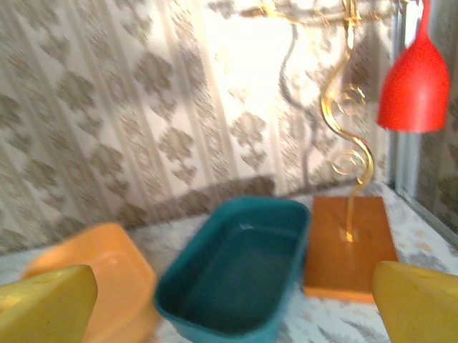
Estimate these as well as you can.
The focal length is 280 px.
Would the shallow orange plastic tray at <113, 309> sit on the left once the photo is rotated through 180 degrees? -> No.
Right or left: which direction should I push the shallow orange plastic tray at <113, 309> to close its gap with the photo's centre line? -> Right.
